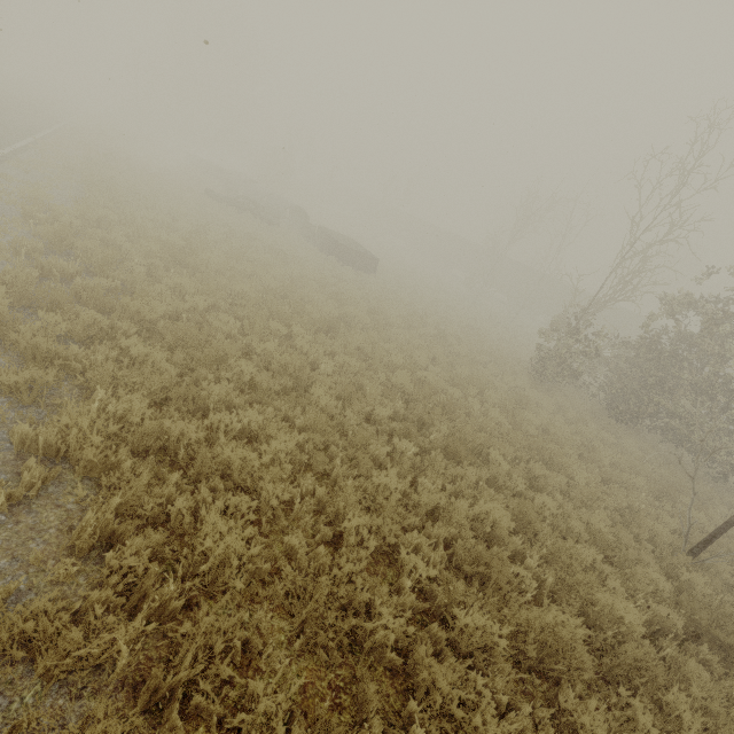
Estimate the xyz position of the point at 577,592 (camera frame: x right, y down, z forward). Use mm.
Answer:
(3091, 3310, 5391)

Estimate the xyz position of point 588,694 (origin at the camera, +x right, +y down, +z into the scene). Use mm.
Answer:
(2705, 3990, 4473)

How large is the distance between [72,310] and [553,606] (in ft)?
28.2

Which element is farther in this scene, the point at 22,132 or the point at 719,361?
the point at 22,132

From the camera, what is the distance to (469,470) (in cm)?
682

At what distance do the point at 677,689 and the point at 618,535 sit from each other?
11.1 ft

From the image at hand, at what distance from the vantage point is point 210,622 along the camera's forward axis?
9.86 feet

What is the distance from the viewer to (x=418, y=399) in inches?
373

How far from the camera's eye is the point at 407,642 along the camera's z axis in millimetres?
3941

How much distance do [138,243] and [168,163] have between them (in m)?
24.5

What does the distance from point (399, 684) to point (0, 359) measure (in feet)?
21.0

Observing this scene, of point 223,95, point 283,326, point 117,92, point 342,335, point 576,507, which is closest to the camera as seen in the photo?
point 576,507

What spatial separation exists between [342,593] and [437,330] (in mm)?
14713

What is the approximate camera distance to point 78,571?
3309 millimetres

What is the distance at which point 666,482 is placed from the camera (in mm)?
11633

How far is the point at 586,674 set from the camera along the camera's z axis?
13.1ft

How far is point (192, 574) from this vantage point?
3773 mm

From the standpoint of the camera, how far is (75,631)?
260cm

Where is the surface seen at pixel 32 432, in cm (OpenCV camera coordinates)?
(-364, 72, 400)

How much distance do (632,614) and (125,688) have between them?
6223 millimetres

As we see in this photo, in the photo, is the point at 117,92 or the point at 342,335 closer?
the point at 342,335

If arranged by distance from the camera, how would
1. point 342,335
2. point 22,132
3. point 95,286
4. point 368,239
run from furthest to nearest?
point 368,239
point 22,132
point 342,335
point 95,286

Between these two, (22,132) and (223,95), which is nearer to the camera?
(22,132)
